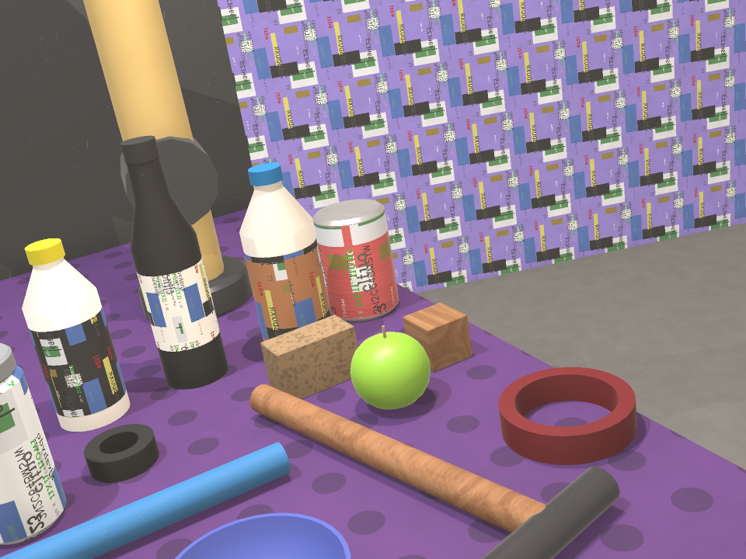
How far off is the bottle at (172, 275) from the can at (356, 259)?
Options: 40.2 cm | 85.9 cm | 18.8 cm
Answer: 18.8 cm
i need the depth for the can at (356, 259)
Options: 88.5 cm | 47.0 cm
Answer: 88.5 cm
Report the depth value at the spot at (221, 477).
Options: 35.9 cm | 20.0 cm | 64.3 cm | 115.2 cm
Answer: 64.3 cm
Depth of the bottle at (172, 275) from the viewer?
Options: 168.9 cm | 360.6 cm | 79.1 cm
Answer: 79.1 cm
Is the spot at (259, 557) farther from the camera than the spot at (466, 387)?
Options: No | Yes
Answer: No
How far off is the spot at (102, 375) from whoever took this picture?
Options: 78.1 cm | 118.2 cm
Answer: 78.1 cm
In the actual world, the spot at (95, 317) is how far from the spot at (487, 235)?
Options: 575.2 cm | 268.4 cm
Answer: 268.4 cm
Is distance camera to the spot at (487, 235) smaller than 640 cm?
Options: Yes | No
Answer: Yes
